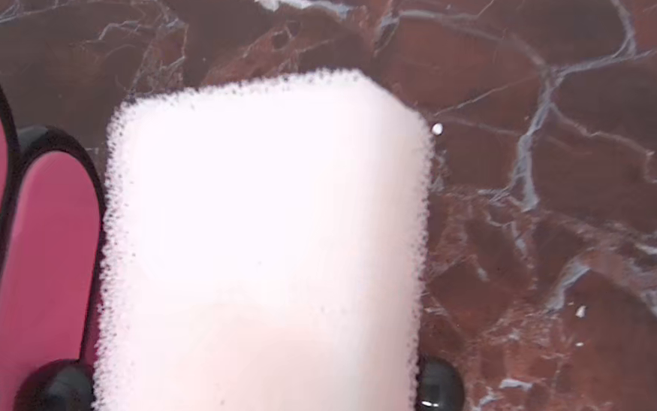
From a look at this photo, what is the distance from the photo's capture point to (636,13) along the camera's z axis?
0.313 metres

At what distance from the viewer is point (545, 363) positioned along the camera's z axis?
25.0 cm

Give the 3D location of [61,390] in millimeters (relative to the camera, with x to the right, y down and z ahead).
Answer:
(-90, 59, 165)

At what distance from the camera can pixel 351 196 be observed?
0.094 metres

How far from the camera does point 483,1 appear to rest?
325 mm

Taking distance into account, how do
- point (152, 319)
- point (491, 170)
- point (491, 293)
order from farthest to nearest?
point (491, 170), point (491, 293), point (152, 319)

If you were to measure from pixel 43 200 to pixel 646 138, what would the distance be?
298mm

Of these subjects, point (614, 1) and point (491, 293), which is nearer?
point (491, 293)

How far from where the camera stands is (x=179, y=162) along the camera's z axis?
11.5 centimetres

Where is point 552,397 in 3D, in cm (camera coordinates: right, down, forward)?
(11.0, 8.9, 24.4)

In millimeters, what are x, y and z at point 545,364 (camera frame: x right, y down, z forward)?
(108, 75, 250)

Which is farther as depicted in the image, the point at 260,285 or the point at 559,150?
the point at 559,150

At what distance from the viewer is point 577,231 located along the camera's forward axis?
0.271 metres

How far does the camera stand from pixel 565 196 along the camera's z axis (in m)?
0.278

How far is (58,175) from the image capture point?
194mm

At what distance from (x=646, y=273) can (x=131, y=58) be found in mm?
325

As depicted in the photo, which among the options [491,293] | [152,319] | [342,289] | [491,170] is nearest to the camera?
[342,289]

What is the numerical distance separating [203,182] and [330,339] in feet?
0.144

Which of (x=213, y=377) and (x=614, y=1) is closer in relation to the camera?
(x=213, y=377)

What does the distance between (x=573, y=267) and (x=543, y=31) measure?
134 millimetres

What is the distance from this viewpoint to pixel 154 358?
110mm

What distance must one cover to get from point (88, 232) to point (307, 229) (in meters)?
0.152

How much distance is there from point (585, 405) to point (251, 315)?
0.212 metres
